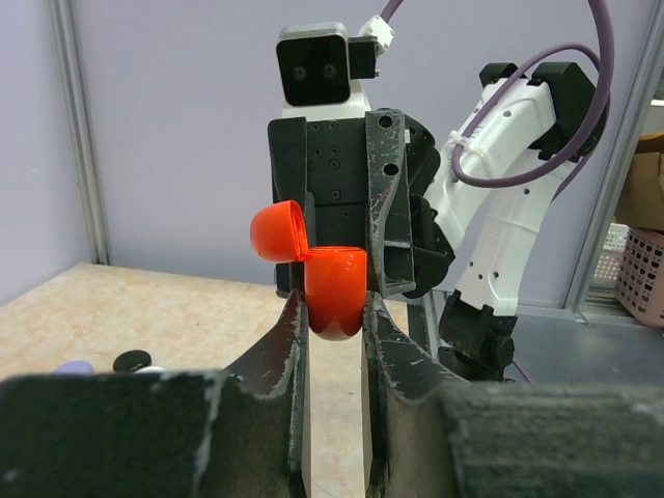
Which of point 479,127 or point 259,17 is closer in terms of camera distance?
point 479,127

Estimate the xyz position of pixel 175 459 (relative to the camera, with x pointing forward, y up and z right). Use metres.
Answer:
(0.032, -0.017, -0.013)

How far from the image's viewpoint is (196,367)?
1.911 ft

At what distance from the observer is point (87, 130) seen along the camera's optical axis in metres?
0.82

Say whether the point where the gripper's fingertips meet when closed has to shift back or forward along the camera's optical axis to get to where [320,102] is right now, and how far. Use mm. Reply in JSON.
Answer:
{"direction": "forward", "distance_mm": 100}

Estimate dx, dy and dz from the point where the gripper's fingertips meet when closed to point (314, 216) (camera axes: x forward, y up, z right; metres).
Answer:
(0.073, 0.037, -0.013)

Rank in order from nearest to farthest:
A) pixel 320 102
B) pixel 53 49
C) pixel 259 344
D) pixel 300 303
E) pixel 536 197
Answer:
1. pixel 259 344
2. pixel 300 303
3. pixel 320 102
4. pixel 536 197
5. pixel 53 49

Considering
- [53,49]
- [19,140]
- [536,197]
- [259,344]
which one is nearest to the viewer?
[259,344]

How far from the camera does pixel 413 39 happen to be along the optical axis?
68.7 centimetres

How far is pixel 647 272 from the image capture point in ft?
2.48

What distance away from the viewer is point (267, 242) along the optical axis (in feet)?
0.42

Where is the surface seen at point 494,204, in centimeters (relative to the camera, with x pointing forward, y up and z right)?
(47.8, 5.3, 18.5)

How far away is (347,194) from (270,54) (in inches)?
23.78

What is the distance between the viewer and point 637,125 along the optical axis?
2.214 feet

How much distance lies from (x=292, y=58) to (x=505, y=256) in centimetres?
34.4

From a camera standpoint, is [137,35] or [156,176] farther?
[156,176]

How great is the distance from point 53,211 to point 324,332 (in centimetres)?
87.2

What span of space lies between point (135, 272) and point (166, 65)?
0.42m

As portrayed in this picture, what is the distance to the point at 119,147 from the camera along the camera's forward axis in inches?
32.74

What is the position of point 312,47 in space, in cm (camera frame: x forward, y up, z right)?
(22.8, 11.5, -1.4)

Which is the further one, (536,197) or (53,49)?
(53,49)

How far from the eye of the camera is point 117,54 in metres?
0.76

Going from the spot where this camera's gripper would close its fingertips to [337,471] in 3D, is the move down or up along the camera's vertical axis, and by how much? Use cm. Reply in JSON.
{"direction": "down", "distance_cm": 22.4}

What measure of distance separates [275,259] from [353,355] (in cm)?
53.4

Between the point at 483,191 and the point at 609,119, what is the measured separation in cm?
46.9

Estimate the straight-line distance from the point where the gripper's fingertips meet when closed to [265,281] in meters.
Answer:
0.76

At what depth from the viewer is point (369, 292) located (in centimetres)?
14.6
